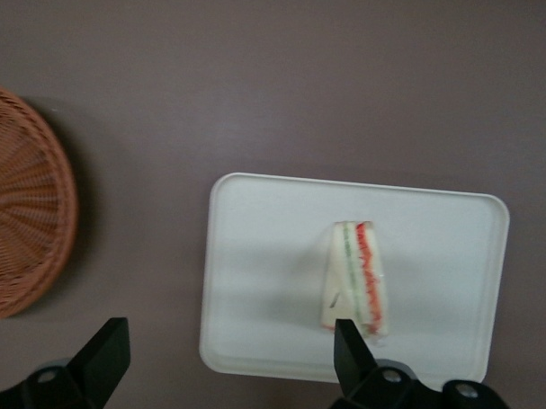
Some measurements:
Q1. L/R offset to the reddish-brown wicker basket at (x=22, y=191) from the tips (centimeters)? Roughly is fine.
A1. Maybe 29cm left.

Q2. How far forward along the approach axis does the reddish-brown wicker basket sit relative to the gripper's fingertips (centimeters)? Roughly is fine.
A2. Something like 28cm.

